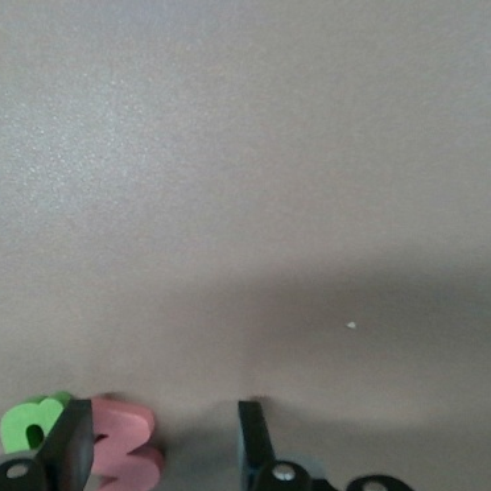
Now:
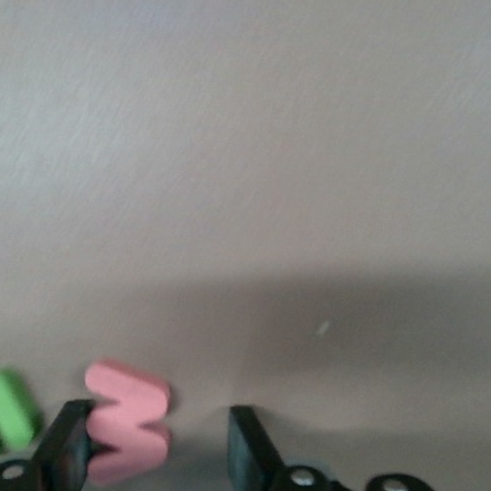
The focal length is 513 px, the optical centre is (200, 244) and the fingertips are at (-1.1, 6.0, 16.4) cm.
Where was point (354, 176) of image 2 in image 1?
[373, 174]
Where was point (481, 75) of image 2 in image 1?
out of view
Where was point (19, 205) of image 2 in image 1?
[57, 224]
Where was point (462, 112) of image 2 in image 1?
[476, 106]
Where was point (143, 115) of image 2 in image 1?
[162, 128]
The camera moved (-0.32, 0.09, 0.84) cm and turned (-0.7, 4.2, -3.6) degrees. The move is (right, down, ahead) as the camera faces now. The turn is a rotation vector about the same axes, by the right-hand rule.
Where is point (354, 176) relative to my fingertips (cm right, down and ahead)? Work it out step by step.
In image 1: (373, 174)
Lens distortion: small
Without the rotation = (373, 174) rotated by (0.7, -4.2, 3.6) degrees = (336, 179)
Shift in x = 336 - 354 = -18 px
Pixels from centre = 336 - 200 = 136 px
Depth = (focal length · move right - pixels from centre · move ahead) / shift = (513 · (-0.32) - 136 · 0.84) / (-18) = (-164.16 - 114.24) / (-18) = -278.4 / (-18) = 15.5 cm
Right of the camera = (x - centre x) · depth / focal length = (354 - 200) · 15.5 / 513 = 4.7 cm
Down from the camera = (y - centre y) · depth / focal length = (176 - 244) · 15.5 / 513 = -2.1 cm
From the fingertips = (right, down, depth) - fingertips = (4.7, -2.1, 15.5) - (-1.1, 6.0, 16.4) = (5.8, -8.1, -0.9) cm
Between the fingers? no
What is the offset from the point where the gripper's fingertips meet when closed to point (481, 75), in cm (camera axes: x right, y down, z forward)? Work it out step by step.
In image 1: out of view, so can't triangulate
Estimated depth ≈ 14.6 cm
Right of the camera = (x - centre x) · depth / focal length = (481 - 200) · 14.6 / 513 = 8.0 cm
Down from the camera = (y - centre y) · depth / focal length = (75 - 244) · 14.6 / 513 = -4.8 cm
From the fingertips = (right, down, depth) - fingertips = (8.0, -4.8, 14.6) - (-1.1, 6.0, 16.4) = (9.1, -10.8, -1.8) cm
Between the fingers? no
